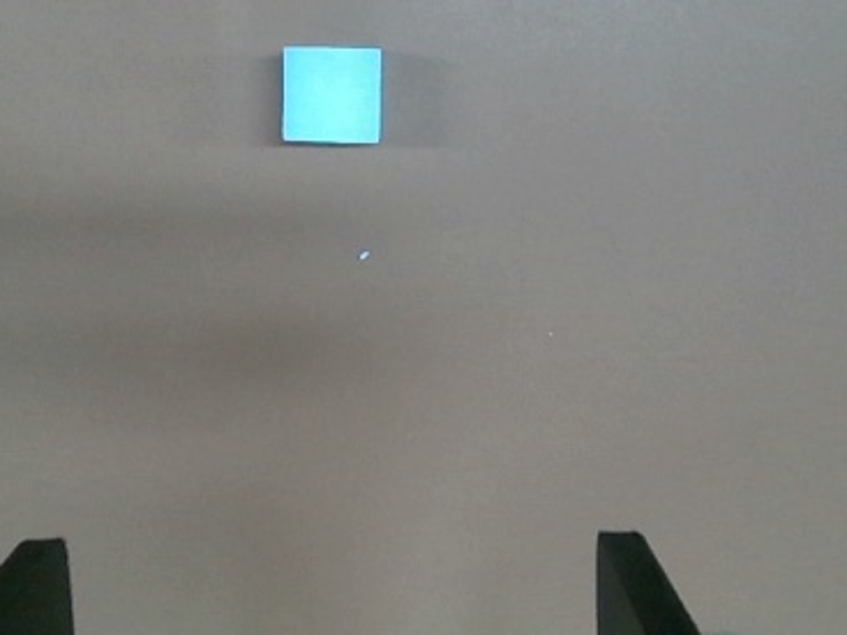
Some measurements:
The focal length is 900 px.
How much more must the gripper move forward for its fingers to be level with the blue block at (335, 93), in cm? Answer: 40.7 cm along the approach axis.
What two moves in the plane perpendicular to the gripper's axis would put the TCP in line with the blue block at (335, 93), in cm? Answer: You'd move 2.1 cm to the left and 9.5 cm up.
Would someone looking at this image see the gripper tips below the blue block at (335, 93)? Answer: Yes.
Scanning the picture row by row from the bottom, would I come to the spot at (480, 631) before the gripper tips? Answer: Yes.
